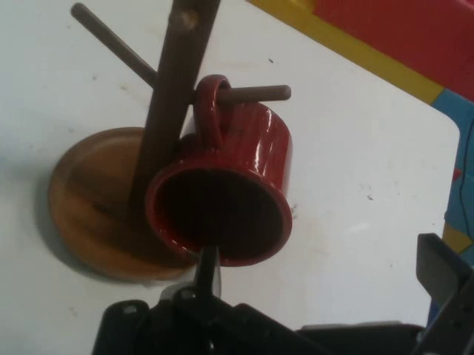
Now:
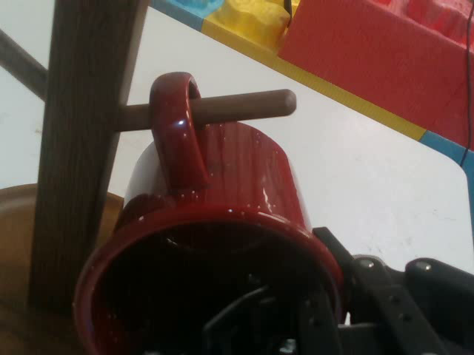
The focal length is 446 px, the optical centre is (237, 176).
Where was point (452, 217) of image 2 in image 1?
[437, 166]
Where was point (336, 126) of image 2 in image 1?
[351, 87]
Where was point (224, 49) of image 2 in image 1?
[262, 16]
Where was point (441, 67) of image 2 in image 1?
[461, 31]
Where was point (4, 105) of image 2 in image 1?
[97, 67]
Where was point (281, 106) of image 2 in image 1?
[282, 95]
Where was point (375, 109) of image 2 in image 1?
[399, 67]
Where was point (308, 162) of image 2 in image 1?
[323, 117]
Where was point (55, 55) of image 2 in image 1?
[162, 65]
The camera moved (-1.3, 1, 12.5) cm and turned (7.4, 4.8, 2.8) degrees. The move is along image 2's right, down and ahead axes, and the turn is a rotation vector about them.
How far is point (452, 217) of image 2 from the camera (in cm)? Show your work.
Match in image 1: (437, 166)
Lens distortion: small
Without the rotation = (437, 166) rotated by (-7.4, -4.8, -2.8) degrees = (395, 215)
Disparity in x = 395 - 452 = -57 px
Pixels from centre = 395 - 237 = 158 px
Depth = (focal length * move right - pixels from centre * move ahead) / disparity = (446 * (-1.3) - 158 * 12.5) / (-57) = (-579.8 - 1975) / (-57) = -2554.8 / (-57) = 44.8 cm
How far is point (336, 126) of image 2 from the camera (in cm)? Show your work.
Match in image 1: (351, 87)
Lens distortion: small
Without the rotation = (351, 87) rotated by (-7.4, -4.8, -2.8) degrees = (307, 142)
Disparity in x = 307 - 336 = -29 px
Pixels from centre = 307 - 237 = 70 px
Depth = (focal length * move right - pixels from centre * move ahead) / disparity = (446 * (-1.3) - 70 * 12.5) / (-29) = (-579.8 - 875) / (-29) = -1454.8 / (-29) = 50.2 cm
